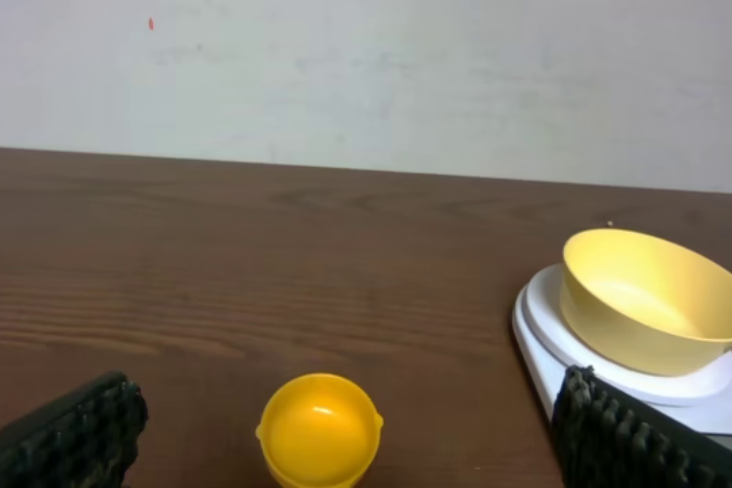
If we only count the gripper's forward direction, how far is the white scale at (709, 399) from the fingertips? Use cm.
~13.9 centimeters
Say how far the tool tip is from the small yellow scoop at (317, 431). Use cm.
~18.6 centimeters
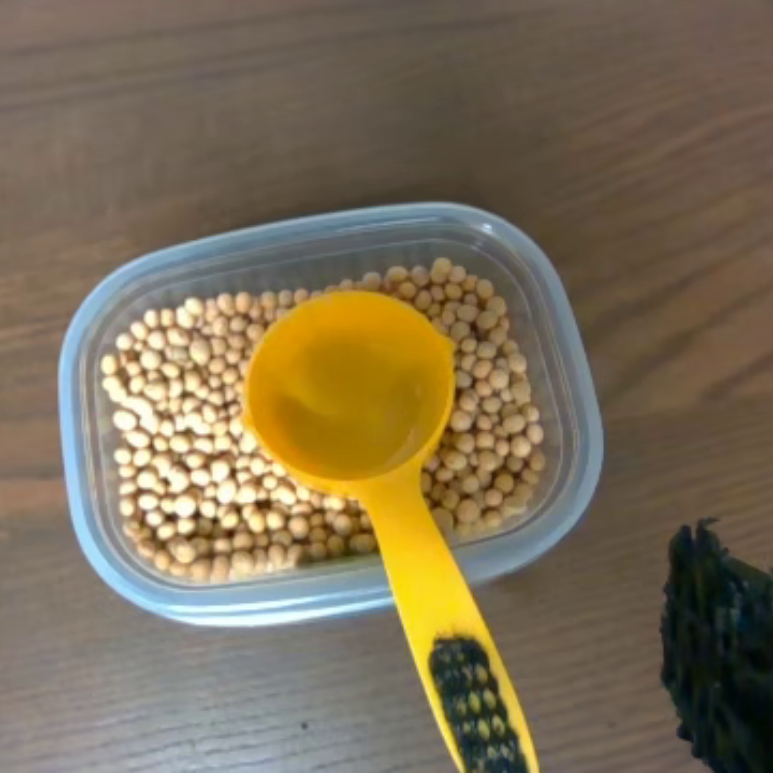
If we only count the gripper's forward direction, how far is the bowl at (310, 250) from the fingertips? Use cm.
~15.3 centimeters
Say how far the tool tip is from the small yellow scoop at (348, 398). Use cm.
~14.5 centimeters
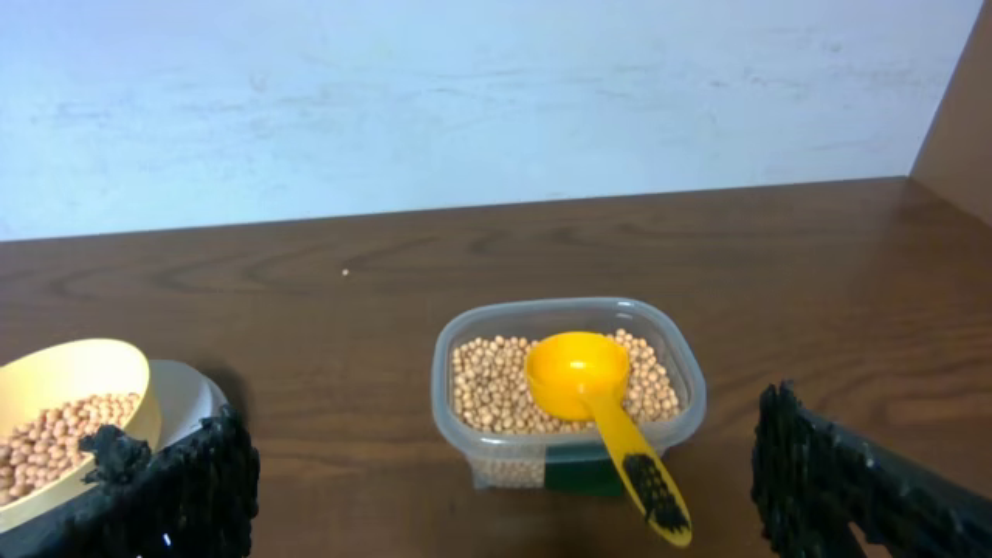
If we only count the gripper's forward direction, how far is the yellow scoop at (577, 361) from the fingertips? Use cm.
~20.1 centimeters
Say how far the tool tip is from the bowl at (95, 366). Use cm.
~35.4 centimeters
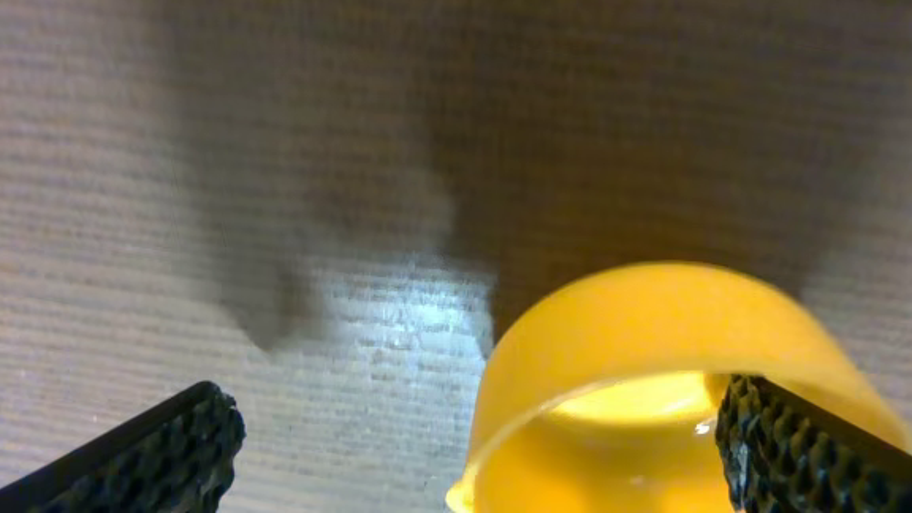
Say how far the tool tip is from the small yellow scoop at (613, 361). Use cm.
~3.7 centimeters
